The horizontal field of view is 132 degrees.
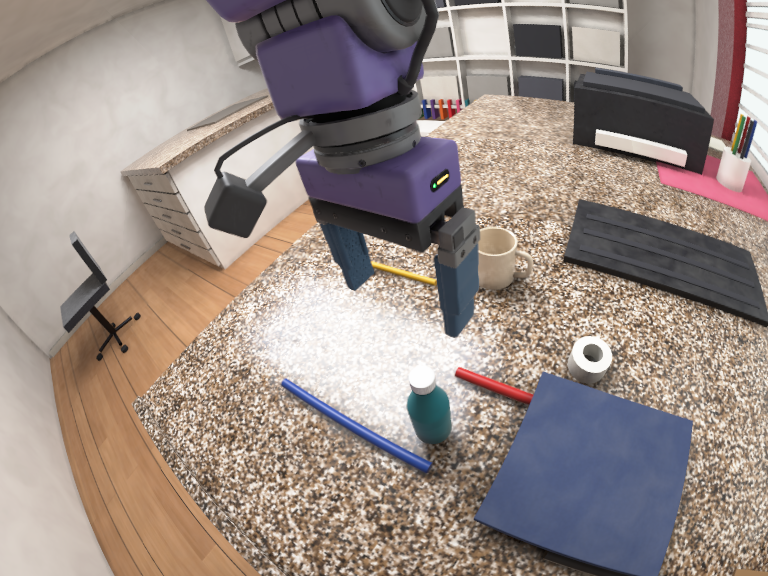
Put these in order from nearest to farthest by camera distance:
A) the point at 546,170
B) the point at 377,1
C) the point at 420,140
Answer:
1. the point at 377,1
2. the point at 420,140
3. the point at 546,170

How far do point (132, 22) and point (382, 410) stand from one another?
14.304 feet

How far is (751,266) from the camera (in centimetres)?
46.3

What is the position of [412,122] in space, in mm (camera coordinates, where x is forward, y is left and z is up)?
(159, -15, 86)

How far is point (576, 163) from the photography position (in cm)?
94.7

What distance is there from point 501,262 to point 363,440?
388 millimetres

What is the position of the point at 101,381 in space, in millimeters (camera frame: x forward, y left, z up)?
(1942, 2274, -753)

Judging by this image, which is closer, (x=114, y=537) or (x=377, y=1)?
(x=377, y=1)

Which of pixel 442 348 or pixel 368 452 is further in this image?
pixel 442 348

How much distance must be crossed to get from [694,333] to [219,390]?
947mm

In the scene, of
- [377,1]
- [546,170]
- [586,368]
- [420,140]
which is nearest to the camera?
[377,1]

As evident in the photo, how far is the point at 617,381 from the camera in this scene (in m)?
0.44

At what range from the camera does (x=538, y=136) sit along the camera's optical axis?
114.9 cm

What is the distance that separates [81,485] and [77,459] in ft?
0.79

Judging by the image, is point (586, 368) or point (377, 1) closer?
point (377, 1)

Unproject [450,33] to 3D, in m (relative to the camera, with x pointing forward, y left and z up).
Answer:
(2.296, -0.582, 2.226)

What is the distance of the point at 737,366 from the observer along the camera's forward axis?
14.15 inches

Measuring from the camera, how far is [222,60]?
3.15 meters

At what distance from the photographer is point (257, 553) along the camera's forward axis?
13.92 inches

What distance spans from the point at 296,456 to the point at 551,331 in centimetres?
48.2

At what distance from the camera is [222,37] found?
9.845 feet

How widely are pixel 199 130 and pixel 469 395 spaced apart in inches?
123.18

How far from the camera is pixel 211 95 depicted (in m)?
3.24
